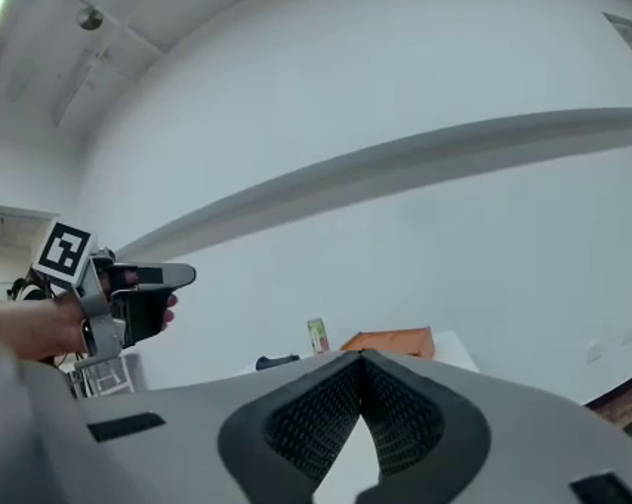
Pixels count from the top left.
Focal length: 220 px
The box at (387,340) and the surface at (244,327) sit about 788 mm from each other.
From the lens, the surface at (298,184) is about 1007 mm away.
The surface at (419,129) and the surface at (427,259) are 507 mm apart.
The picture puts the box at (387,340) at a depth of 613 mm.
Seen from the camera, the surface at (427,259) lies at a depth of 816 mm.
The nearer to the camera, of the surface at (316,164) and the surface at (244,327), is the surface at (316,164).
Of the two, the surface at (290,297) and the surface at (419,129), the farther is the surface at (290,297).
The surface at (379,37) lies at roughly 734 mm from the camera.
